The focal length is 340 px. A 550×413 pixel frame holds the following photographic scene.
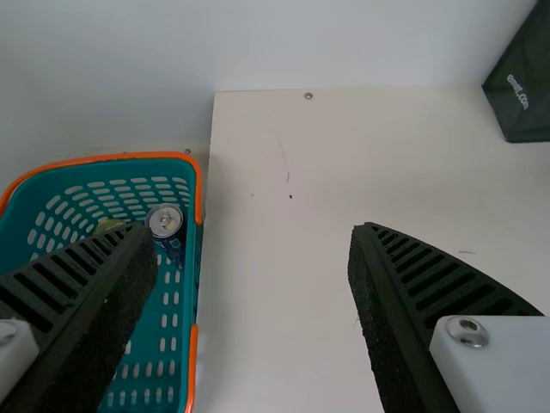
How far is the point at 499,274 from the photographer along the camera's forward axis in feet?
1.449

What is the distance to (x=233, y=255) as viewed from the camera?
0.462 meters

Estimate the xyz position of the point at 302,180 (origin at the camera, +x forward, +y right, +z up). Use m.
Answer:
(0.515, 0.043, 0.032)

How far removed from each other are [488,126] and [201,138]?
0.534 meters

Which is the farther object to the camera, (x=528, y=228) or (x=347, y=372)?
(x=528, y=228)

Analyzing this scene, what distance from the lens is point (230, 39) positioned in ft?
1.684

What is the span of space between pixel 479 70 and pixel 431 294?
2.087ft

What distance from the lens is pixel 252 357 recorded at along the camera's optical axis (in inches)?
15.84

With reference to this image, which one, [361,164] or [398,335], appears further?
[361,164]

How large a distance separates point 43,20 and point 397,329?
612 mm

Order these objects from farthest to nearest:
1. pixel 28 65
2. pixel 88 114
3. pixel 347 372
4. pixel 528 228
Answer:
pixel 88 114
pixel 28 65
pixel 528 228
pixel 347 372

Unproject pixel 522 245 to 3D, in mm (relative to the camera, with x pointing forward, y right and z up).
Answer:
(459, 342, -61)

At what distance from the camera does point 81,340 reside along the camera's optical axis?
70mm

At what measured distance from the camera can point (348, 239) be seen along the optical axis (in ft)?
1.539

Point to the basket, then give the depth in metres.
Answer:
[164, 344], 0.536 metres

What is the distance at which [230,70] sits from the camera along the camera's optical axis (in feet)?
1.850

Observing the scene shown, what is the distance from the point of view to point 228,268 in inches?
17.85

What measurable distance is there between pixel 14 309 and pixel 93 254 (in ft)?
0.078
